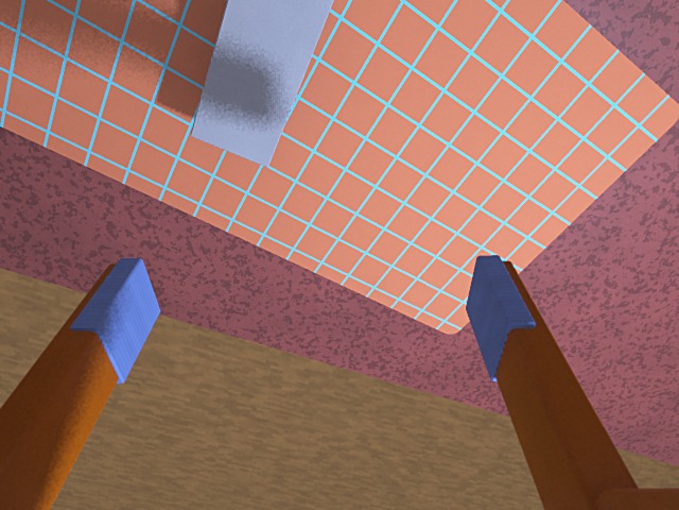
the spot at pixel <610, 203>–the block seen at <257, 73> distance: 9.9 in
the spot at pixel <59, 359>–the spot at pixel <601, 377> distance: 17.5 in
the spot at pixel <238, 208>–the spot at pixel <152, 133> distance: 2.7 in
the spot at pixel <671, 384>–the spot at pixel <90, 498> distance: 104.5 in
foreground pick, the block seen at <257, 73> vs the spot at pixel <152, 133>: the block seen at <257, 73>
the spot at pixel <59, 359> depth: 3.7 in
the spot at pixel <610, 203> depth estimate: 11.5 in
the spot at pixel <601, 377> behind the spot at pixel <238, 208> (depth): 4.6 in
